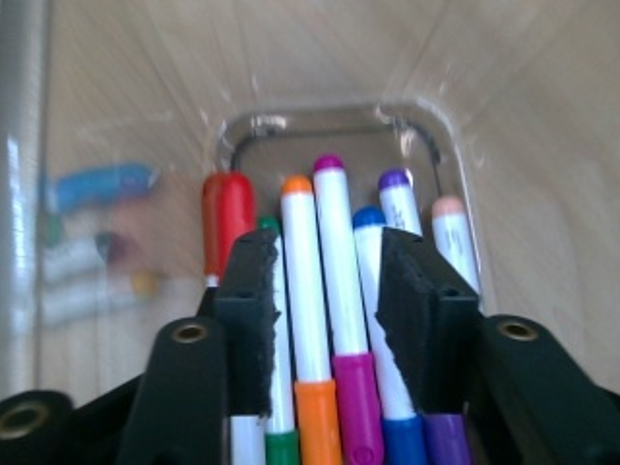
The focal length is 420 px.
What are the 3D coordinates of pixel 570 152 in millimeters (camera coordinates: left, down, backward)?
(-134, -41, -221)

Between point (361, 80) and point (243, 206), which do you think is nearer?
point (243, 206)

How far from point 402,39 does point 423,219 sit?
98 mm

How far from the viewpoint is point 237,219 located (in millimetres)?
177

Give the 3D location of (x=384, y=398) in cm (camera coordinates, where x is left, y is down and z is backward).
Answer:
(-3.0, 6.7, -17.1)

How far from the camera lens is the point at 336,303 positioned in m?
0.177

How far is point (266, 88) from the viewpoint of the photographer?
21.5cm

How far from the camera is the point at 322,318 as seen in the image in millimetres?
175

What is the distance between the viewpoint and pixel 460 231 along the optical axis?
0.189 meters

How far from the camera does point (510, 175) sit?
0.710 feet

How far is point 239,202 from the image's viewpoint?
179 millimetres

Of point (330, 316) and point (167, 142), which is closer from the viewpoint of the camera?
point (330, 316)

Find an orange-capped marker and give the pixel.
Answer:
(299, 252)

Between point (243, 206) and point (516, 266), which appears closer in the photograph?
point (243, 206)

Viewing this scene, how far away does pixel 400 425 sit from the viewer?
0.168 metres

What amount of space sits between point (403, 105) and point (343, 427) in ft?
0.507

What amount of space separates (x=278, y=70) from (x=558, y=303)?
180mm

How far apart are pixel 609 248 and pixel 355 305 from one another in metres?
0.136
